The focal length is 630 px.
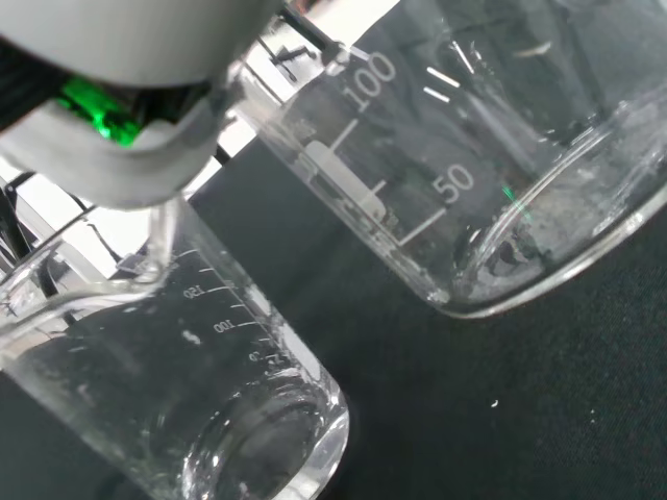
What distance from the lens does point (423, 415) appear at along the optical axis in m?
0.198

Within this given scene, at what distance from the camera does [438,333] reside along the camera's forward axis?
0.738 ft

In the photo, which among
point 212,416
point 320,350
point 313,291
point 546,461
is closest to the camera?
point 546,461

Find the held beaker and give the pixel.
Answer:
[491,167]

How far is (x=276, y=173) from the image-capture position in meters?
0.472

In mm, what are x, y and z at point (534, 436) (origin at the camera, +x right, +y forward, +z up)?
(52, 170, -49)

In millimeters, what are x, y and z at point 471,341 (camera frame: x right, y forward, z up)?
(45, 212, -30)

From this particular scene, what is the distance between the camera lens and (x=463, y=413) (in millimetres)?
190

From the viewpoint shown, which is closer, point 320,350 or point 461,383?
point 461,383

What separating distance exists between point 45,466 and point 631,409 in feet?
0.870

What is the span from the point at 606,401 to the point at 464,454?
0.132 feet

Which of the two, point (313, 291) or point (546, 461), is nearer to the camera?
point (546, 461)

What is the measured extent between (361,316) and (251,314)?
8.2 cm

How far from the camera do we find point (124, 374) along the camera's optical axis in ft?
0.563

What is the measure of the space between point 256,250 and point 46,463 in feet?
0.503

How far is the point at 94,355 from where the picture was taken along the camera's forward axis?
0.546ft

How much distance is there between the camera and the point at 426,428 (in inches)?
7.59

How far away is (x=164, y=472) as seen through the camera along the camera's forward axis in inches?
7.45

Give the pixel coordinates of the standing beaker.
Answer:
(208, 407)
